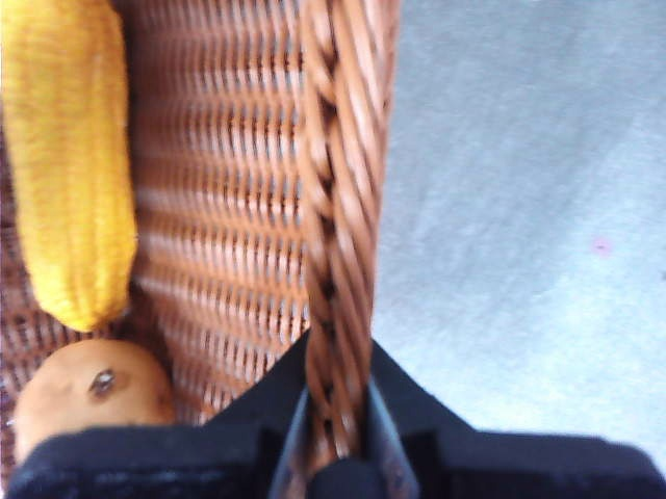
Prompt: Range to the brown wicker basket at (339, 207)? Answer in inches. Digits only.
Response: 3.5

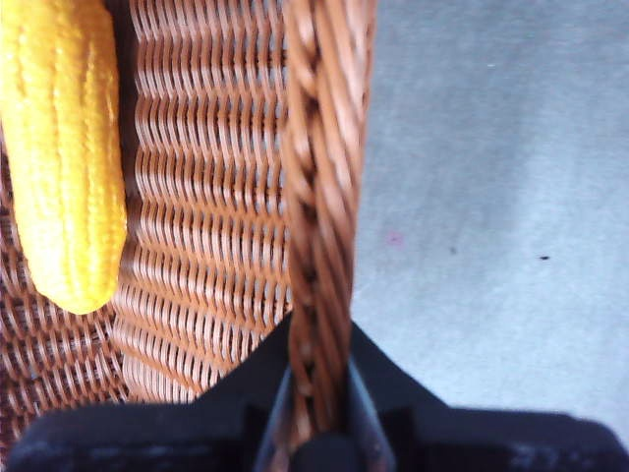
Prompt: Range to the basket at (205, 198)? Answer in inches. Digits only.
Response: 7.6

